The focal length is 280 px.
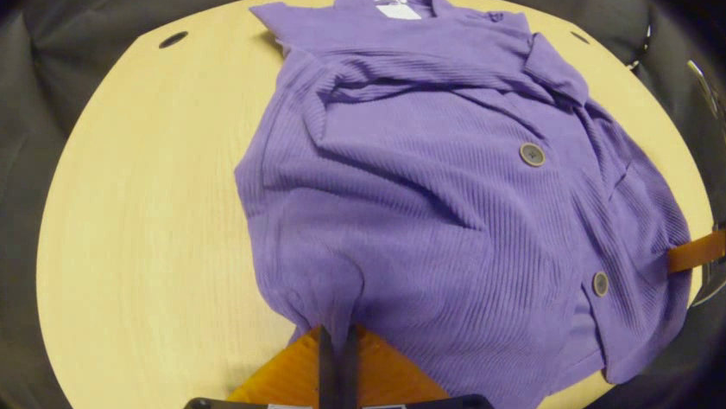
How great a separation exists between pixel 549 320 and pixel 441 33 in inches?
13.21

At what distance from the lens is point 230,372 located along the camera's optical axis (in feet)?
0.420

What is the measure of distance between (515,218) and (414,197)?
0.071m

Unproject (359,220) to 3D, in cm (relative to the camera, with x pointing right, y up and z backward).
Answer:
(-0.2, -1.1, -16.5)

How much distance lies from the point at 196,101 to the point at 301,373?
0.289 meters

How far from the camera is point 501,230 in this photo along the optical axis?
6.29 inches

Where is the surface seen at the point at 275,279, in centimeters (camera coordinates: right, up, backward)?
(-5.1, -5.1, -15.2)

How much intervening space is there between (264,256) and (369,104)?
6.06 inches

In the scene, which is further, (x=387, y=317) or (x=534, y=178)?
(x=534, y=178)

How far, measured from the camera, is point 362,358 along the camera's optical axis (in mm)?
102

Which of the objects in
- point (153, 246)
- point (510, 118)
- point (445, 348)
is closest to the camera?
point (445, 348)

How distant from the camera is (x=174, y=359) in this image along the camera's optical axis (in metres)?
0.126

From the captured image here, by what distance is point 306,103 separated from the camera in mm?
189

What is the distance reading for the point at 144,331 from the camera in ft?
0.433

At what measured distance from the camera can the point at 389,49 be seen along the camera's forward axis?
20.2 centimetres

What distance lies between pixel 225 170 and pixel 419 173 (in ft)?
0.469

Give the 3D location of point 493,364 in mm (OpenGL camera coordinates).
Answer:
(82, -107, -127)

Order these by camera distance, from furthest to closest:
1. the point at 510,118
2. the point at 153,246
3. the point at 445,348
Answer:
1. the point at 510,118
2. the point at 153,246
3. the point at 445,348

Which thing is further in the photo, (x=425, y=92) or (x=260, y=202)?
(x=425, y=92)

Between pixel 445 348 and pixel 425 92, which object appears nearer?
pixel 445 348

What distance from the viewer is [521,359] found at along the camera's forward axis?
0.126 m

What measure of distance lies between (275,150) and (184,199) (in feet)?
0.286

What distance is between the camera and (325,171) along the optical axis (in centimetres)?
17.1
